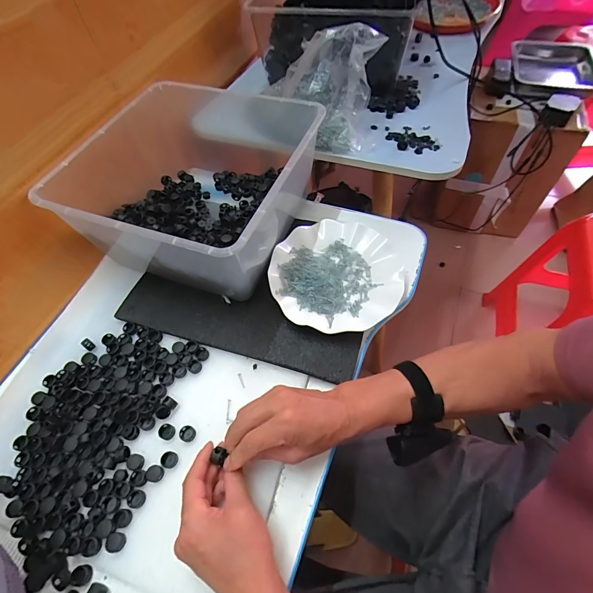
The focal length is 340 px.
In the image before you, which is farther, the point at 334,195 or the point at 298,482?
the point at 334,195

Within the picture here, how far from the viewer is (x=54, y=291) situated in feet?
1.650

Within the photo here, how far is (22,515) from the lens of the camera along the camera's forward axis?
1.201 feet

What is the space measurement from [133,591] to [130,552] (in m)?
0.033

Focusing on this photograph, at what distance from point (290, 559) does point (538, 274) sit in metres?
1.117

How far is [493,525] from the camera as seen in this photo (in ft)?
1.360

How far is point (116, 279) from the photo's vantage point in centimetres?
52.3

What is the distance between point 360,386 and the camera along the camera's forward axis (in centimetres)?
39.6

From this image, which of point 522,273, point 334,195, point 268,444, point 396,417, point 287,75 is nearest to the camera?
point 268,444

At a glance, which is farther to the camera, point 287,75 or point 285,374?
point 287,75

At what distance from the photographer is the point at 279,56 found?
685 mm

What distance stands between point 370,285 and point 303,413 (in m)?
0.220

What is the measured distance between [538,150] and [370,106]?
632mm

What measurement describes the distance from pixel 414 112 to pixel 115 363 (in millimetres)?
651

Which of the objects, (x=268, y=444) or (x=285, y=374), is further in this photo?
(x=285, y=374)

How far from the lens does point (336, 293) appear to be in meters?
0.477

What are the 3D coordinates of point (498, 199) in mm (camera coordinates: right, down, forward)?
(691, -331, 1179)

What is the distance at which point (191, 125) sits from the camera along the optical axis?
0.612m

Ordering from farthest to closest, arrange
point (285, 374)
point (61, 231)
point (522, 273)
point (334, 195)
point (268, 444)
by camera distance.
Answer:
point (334, 195)
point (522, 273)
point (61, 231)
point (285, 374)
point (268, 444)

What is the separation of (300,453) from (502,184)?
1.157m

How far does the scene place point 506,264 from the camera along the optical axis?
1.354 metres

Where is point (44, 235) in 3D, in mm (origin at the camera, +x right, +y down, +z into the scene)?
(-353, -86, 483)

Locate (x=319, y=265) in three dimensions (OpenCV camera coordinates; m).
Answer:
(0.033, -0.045, 0.500)
